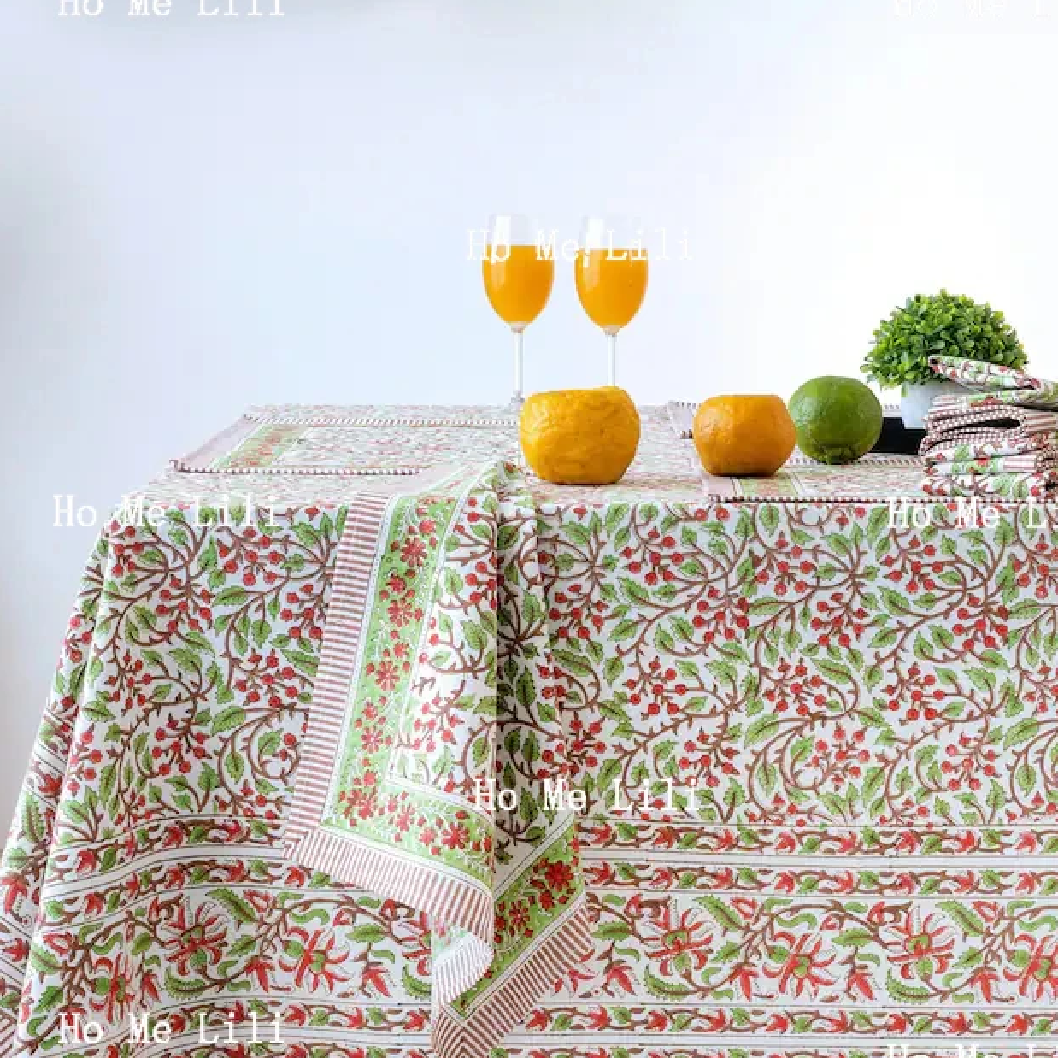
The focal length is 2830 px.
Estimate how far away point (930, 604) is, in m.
1.88
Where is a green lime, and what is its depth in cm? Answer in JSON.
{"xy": [836, 419], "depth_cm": 204.6}
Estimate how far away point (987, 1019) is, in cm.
191.6
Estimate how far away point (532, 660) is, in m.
1.86
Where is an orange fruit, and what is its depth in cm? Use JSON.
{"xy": [580, 434], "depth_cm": 193.5}
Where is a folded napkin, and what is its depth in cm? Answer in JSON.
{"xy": [1016, 434], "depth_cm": 190.8}
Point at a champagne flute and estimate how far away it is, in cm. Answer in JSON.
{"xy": [517, 281], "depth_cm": 235.3}
